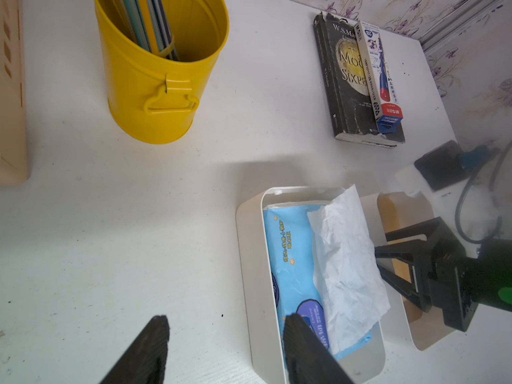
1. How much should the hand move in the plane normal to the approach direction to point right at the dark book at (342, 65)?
Shift 7.6 inches right and 4.1 inches up.
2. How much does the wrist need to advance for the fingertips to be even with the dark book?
Looks like 14.6 inches.
